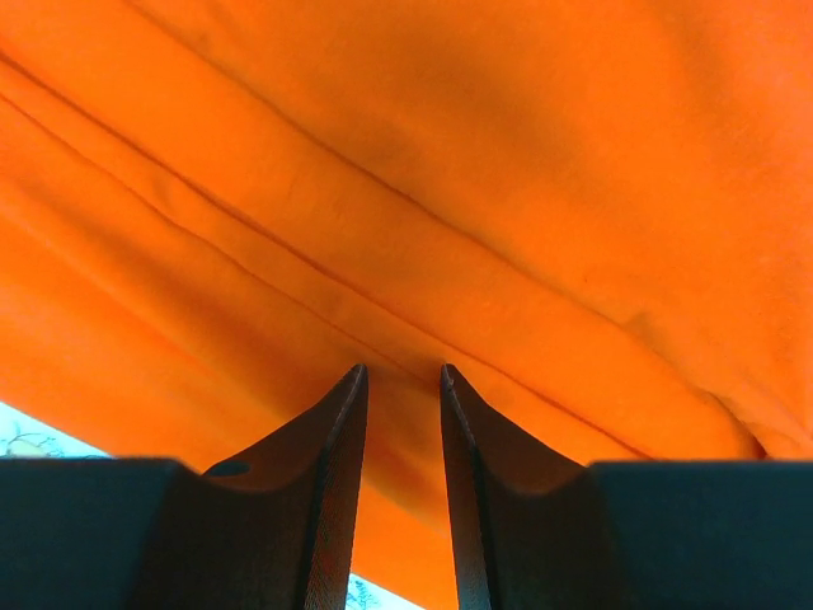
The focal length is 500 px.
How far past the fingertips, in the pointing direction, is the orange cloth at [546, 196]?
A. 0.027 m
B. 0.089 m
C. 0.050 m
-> A. 0.027 m
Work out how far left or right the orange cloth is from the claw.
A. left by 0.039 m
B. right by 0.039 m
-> B. right by 0.039 m
